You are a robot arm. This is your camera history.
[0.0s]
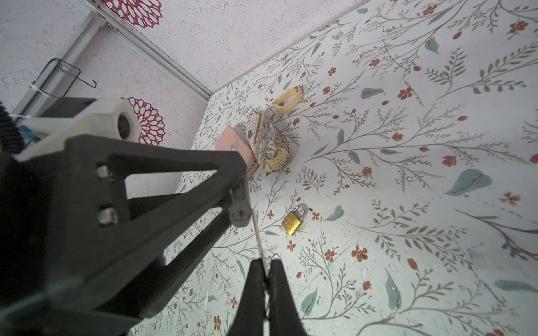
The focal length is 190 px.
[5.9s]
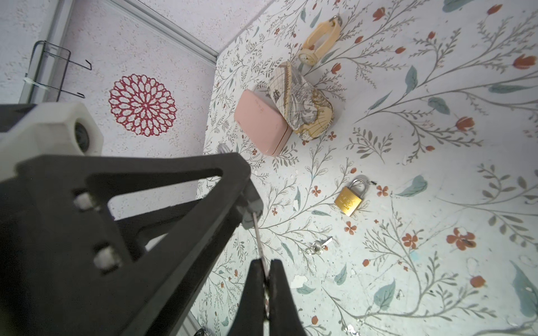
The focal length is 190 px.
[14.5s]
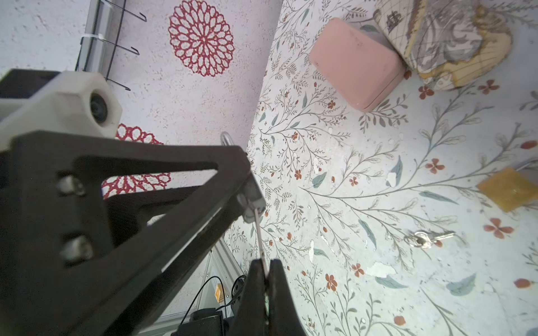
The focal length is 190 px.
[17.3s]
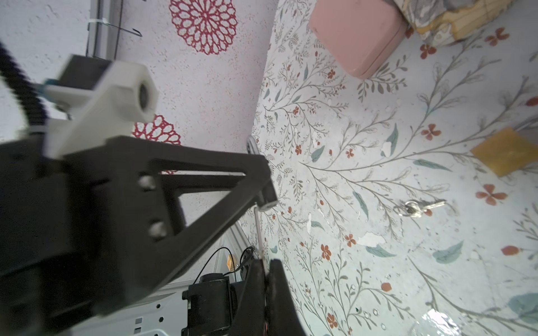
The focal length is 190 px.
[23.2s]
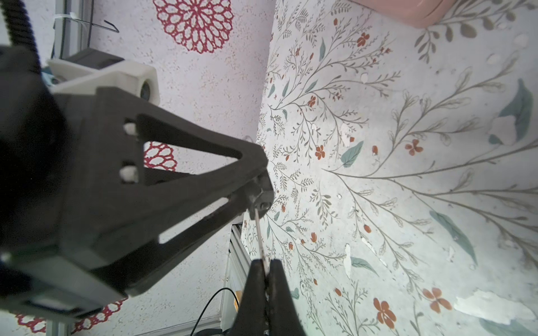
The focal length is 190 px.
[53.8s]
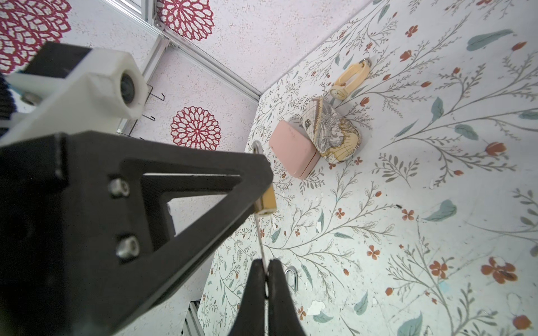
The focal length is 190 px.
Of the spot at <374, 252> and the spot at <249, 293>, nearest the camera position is the spot at <249, 293>.
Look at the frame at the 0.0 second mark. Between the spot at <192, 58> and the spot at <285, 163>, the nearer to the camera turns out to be the spot at <285, 163>.
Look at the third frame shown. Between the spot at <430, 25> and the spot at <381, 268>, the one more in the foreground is the spot at <430, 25>.
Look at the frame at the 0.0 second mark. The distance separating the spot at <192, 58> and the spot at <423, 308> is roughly 78.6 centimeters.
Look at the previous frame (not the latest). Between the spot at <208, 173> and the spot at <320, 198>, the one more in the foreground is the spot at <208, 173>.
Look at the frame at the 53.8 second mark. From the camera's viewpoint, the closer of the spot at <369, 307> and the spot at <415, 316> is the spot at <415, 316>.
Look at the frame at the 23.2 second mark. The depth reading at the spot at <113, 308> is 46.3 centimeters.
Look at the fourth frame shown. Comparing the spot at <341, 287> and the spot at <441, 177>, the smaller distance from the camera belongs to the spot at <441, 177>.
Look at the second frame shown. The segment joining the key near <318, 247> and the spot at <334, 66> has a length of 24.5 centimeters.
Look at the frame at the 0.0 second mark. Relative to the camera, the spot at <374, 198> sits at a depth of 22.5 centimeters.
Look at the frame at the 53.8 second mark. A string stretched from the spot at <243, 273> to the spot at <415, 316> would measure 31.8 centimeters.
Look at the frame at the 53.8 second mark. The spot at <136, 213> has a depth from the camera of 7.4 centimeters.
